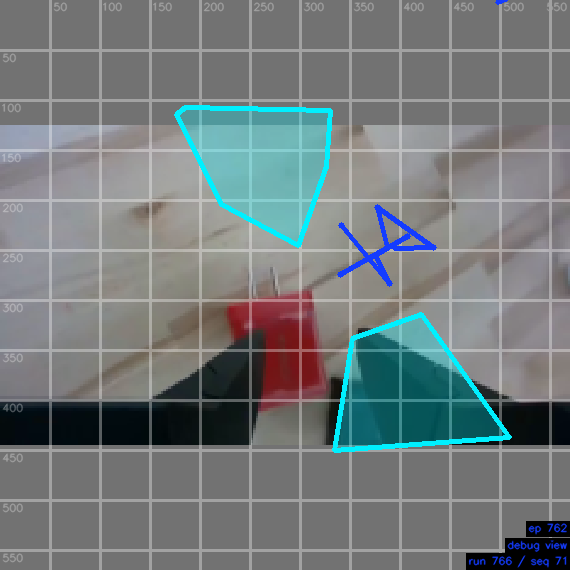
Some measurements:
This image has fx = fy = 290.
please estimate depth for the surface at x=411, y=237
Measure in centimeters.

20.6 cm

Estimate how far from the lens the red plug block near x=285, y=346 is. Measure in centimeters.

14.8 cm

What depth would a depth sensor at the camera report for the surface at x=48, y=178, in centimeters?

15.0 cm

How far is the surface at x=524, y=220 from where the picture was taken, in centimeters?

23.7 cm

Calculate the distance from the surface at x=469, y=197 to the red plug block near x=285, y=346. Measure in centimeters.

19.1 cm

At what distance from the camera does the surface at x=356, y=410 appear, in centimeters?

16.7 cm

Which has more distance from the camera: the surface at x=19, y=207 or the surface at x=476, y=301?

the surface at x=476, y=301

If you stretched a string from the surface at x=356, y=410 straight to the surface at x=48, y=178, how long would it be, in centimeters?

21.0 cm

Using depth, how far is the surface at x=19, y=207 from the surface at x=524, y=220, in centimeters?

34.7 cm

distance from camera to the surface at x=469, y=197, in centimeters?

22.4 cm

